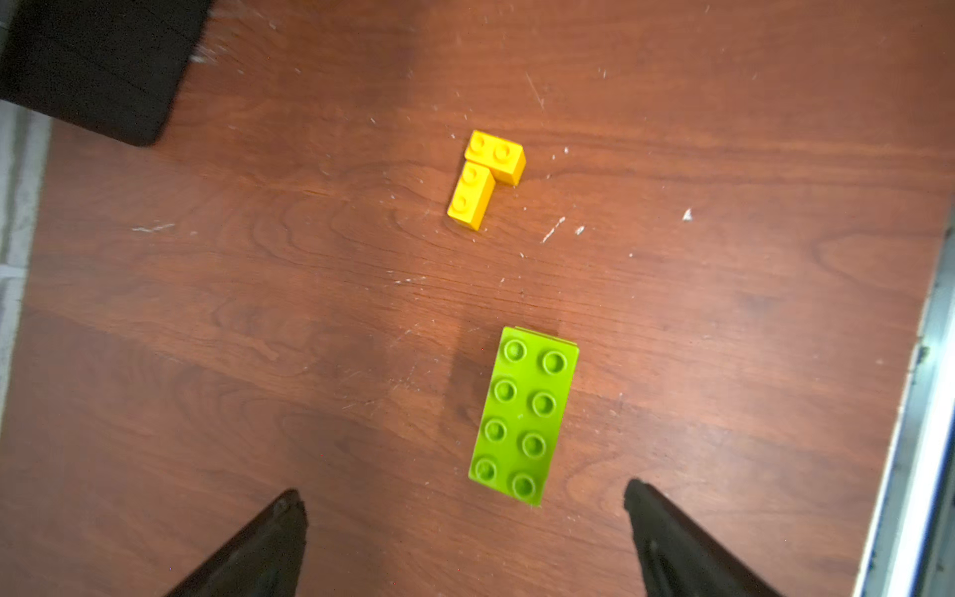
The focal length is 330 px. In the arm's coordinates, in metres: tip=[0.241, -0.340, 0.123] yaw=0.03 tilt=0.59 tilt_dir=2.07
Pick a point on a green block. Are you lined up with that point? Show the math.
Green block: pixel (524, 413)
Where the gripper would land: (501, 444)
Error right in the picture ≈ 0.008 m
Error up in the picture ≈ 0.013 m
Picture right, in the arm's axes = (cos(yaw), sin(yaw)) = (cos(0.03), sin(0.03)) = (1.000, 0.030)
Picture up, in the arm's axes = (-sin(yaw), cos(yaw)) = (-0.030, 1.000)
Move = error right * picture right + error up * picture up = 0.008 * (1.000, 0.030) + 0.013 * (-0.030, 1.000) = (0.008, 0.013) m
New position = tip + move = (0.241, -0.340) + (0.008, 0.013) = (0.249, -0.327) m
Distance to move = sqrt(0.008^2 + 0.013^2) = 0.015 m
Lined up (within 0.02 m)? 0.015 < 0.02, so yes
